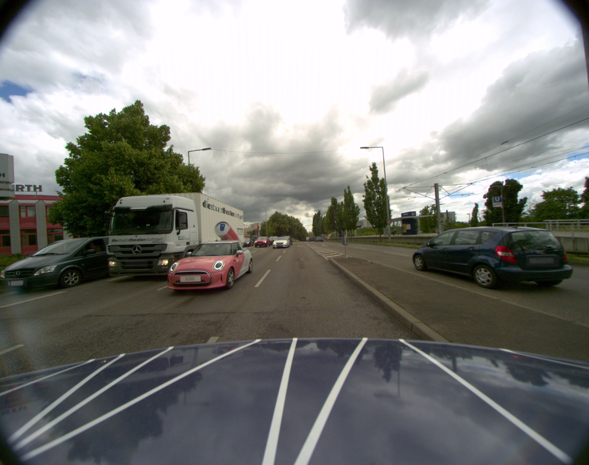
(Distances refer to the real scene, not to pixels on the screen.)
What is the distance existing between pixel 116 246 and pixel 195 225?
2.82m

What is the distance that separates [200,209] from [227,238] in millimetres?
3064

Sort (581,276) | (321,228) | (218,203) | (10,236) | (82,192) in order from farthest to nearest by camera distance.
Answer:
(321,228), (10,236), (82,192), (218,203), (581,276)

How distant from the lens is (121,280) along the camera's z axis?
7.46 meters

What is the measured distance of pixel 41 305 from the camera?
560 centimetres

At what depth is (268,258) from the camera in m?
14.9

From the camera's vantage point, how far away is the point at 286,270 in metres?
9.73

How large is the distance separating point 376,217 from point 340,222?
53.1 ft

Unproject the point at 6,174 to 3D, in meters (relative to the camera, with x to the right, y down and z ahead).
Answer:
(-21.45, -4.48, 15.35)

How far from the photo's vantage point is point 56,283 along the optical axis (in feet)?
22.7

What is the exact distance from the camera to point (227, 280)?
5855 millimetres

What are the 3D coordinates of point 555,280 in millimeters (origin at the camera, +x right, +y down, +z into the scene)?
(4731, 830, 3771)

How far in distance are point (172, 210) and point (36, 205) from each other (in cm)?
3184

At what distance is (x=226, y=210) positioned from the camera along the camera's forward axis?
13288mm

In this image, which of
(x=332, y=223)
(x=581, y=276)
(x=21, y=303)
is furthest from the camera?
(x=332, y=223)

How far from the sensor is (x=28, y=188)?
25362 mm

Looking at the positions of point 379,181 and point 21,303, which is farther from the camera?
point 379,181

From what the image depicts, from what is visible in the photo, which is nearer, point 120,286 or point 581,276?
point 581,276

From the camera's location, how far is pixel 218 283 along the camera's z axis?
5.52m

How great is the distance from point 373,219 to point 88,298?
25.8 metres

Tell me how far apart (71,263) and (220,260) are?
586cm

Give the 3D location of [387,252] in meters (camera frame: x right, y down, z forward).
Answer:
(7.05, 1.34, 15.81)

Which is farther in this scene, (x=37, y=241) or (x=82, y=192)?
(x=37, y=241)
